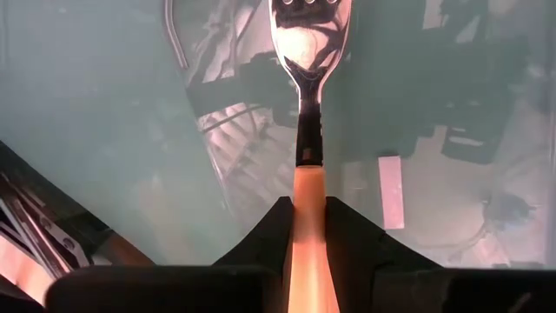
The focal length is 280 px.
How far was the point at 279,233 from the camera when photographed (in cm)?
7.3

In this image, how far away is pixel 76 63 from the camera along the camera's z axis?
0.16 m

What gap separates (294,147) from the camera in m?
0.14

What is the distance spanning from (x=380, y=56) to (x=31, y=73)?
20.5 cm

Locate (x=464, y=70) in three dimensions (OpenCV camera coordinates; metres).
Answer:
(0.067, -0.032, 0.102)

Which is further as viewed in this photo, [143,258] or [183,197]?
[143,258]

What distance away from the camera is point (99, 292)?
0.04 metres

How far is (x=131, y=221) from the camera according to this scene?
7.86 inches

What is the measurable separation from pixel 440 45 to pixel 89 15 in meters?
0.16

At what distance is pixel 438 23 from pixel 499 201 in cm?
7.8

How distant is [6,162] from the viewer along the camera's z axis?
20.0cm

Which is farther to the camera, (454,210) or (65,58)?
(65,58)

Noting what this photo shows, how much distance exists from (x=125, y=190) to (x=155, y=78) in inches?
3.48

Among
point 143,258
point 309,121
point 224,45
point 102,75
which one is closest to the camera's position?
point 309,121

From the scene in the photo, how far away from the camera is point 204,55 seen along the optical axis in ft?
0.43

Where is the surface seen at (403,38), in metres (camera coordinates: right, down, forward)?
(0.045, -0.045, 0.103)

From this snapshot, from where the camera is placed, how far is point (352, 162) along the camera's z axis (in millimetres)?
130
